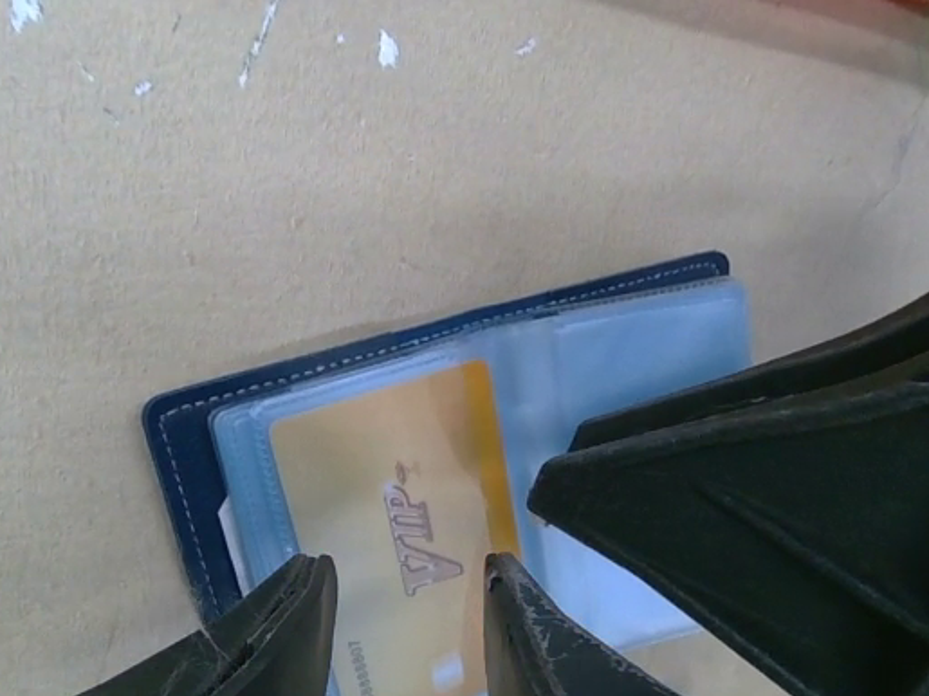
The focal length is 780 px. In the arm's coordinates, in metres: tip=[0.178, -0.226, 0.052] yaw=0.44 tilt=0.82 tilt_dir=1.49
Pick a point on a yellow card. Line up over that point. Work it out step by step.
Yellow card: pixel (388, 458)
Going straight down, the gripper lands at: (344, 532)
Error right in the picture ≈ 0.011 m
Error up in the picture ≈ 0.016 m
Picture right, in the arm's axes = (cos(yaw), sin(yaw)) = (cos(0.44), sin(0.44)) = (0.905, 0.426)
Picture up, in the arm's axes = (-sin(yaw), cos(yaw)) = (-0.426, 0.905)
Move = error right × picture right + error up × picture up = 0.011 × (0.905, 0.426) + 0.016 × (-0.426, 0.905) = (0.003, 0.019) m
Goal = tip + move = (0.178, -0.226) + (0.003, 0.019) = (0.181, -0.207) m
Length of the move = √(0.003² + 0.019²) = 0.019 m
Lined up before the move (within 0.02 m)? 0.019 < 0.02, so yes
